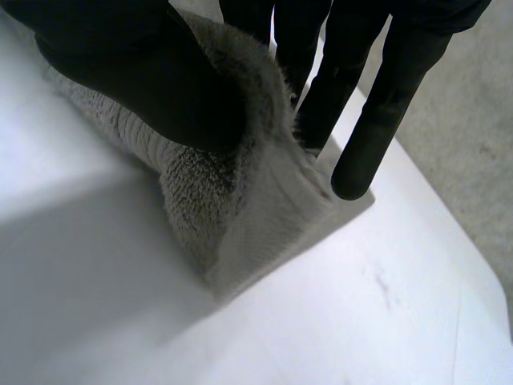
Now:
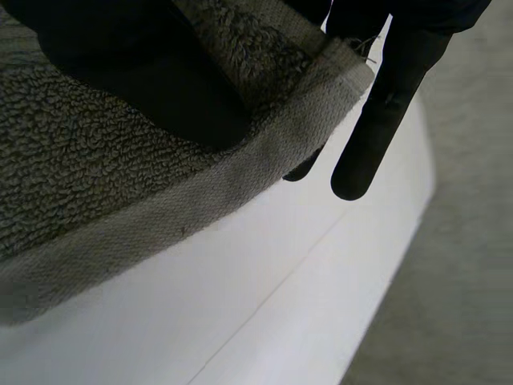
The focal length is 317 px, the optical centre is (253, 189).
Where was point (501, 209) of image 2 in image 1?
out of view
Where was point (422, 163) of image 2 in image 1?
[481, 271]
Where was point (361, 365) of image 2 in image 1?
out of view
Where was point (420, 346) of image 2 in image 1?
out of view
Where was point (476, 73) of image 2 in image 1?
[494, 175]
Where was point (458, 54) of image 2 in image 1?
[468, 163]
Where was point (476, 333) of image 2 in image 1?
out of view
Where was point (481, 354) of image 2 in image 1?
out of view
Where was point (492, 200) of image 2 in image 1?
out of view
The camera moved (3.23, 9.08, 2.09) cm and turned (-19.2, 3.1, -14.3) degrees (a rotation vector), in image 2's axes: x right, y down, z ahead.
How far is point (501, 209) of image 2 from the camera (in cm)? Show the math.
In image 1: out of view, so can't triangulate
Depth ≈ 58.5 cm
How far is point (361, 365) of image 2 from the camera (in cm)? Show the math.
In image 1: out of view, so can't triangulate
Depth ≈ 99.6 cm
